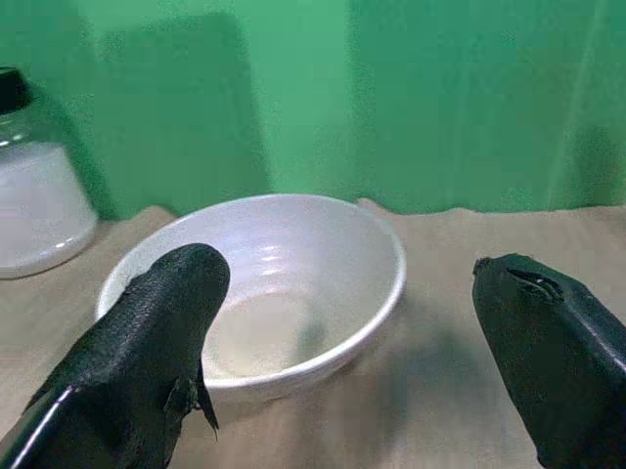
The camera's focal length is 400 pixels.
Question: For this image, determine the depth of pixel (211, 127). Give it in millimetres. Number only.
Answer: 346

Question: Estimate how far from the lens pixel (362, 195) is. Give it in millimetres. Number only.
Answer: 361

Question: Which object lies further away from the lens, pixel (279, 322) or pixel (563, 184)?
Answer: pixel (563, 184)

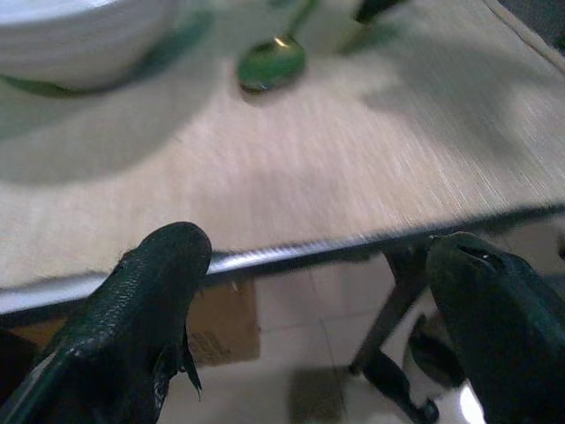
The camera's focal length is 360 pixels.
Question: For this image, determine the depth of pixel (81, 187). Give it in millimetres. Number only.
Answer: 176

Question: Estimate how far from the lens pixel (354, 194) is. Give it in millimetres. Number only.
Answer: 169

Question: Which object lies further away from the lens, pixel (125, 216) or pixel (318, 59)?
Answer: pixel (318, 59)

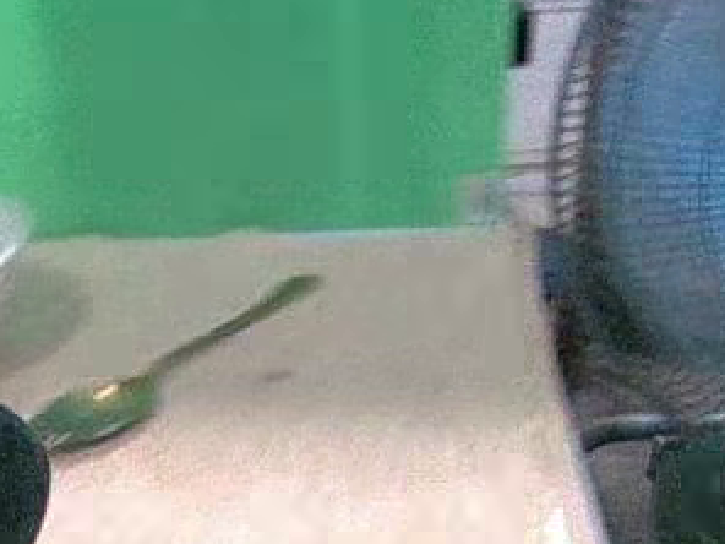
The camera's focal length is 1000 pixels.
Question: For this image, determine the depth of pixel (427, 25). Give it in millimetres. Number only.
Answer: 538

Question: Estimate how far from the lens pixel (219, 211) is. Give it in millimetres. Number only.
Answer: 583

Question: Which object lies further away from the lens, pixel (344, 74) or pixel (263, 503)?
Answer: pixel (344, 74)

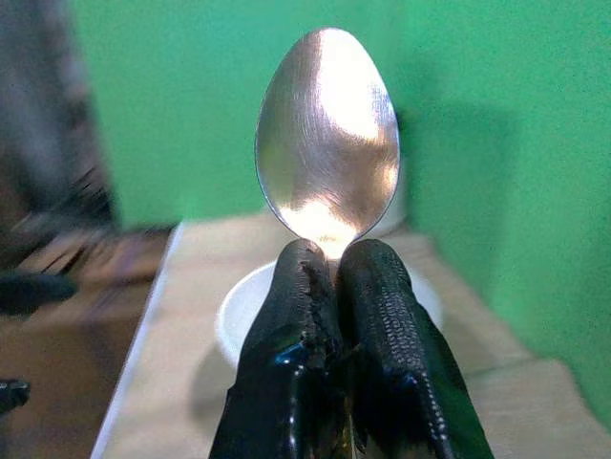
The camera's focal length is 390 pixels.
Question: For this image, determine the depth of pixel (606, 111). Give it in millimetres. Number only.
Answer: 207

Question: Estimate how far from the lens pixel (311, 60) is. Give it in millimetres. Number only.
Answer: 107

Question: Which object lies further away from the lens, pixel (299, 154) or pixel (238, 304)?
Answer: pixel (238, 304)

